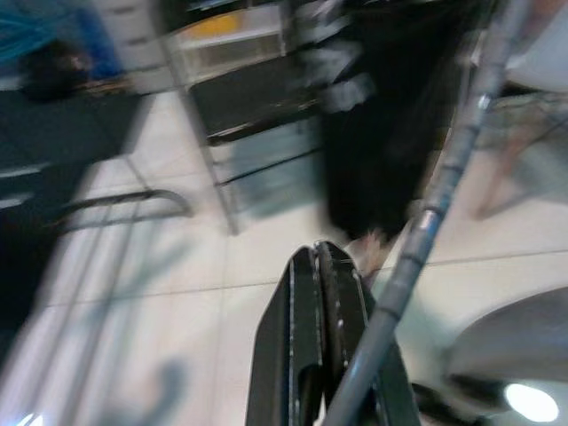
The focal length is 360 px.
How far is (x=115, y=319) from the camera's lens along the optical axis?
3.240 feet

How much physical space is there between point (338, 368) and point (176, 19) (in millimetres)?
1139

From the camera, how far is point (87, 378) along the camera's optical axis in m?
0.901

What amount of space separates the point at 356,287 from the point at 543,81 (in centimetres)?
96.6

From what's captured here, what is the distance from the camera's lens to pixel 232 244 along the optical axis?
1.119 metres

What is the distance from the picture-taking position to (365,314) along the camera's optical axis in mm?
74

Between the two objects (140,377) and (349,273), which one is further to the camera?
(140,377)

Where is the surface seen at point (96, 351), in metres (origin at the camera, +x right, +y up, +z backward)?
(-0.507, -0.375, -0.940)

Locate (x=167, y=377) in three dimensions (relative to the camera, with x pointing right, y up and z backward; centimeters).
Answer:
(-29.6, -41.4, -87.9)

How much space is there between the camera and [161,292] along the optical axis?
1.022 metres

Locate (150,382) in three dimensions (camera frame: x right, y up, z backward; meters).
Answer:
(-0.338, -0.425, -0.878)

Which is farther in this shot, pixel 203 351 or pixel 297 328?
pixel 203 351

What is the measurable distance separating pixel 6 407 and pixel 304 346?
1181 millimetres

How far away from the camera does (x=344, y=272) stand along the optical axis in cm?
8.4

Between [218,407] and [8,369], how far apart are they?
0.604 metres

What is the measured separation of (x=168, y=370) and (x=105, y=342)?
0.208 m

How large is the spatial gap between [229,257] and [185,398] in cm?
39.4

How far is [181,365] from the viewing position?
0.892m

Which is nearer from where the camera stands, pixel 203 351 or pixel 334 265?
pixel 334 265

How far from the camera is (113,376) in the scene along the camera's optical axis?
896mm

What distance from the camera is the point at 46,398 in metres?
0.888
